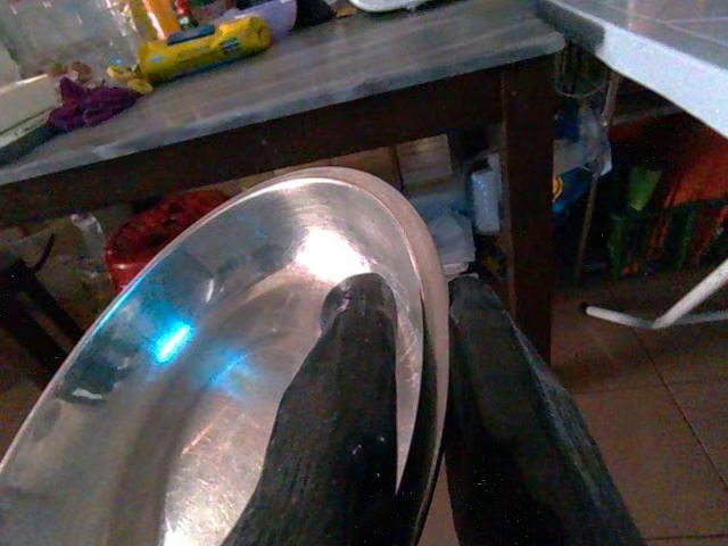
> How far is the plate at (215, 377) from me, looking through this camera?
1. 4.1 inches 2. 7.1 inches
2
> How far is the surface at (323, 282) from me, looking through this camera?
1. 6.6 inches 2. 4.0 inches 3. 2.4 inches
1
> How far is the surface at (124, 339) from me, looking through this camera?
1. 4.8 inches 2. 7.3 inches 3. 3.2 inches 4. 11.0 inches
2
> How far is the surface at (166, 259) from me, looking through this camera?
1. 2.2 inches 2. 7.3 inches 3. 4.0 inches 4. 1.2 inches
2
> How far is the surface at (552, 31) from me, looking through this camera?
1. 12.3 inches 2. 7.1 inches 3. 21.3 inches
3
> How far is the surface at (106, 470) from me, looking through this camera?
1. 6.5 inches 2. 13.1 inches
1
